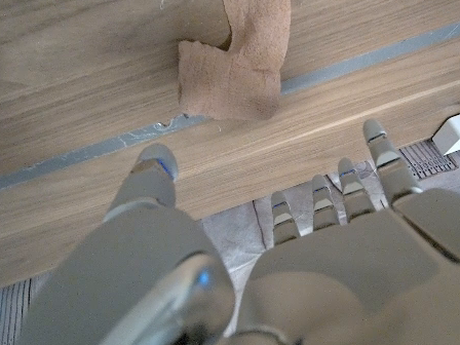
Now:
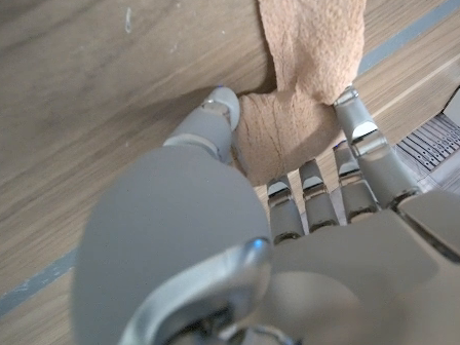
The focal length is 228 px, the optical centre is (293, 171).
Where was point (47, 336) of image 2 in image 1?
[66, 167]
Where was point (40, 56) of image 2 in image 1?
out of view
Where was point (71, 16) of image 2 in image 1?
out of view
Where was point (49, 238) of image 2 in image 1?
[80, 84]
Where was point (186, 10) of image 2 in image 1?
out of view
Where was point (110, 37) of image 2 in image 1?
out of view
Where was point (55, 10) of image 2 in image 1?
out of view
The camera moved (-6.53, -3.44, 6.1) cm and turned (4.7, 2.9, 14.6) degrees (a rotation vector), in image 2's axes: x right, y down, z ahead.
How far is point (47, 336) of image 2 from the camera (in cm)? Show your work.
In image 1: (66, 167)
Lens distortion: small, but non-square pixels can throw off triangulation
Estimated depth: about 17.2 cm
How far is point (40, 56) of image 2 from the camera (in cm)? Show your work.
In image 1: out of view, so can't triangulate
Estimated depth: about 7.0 cm
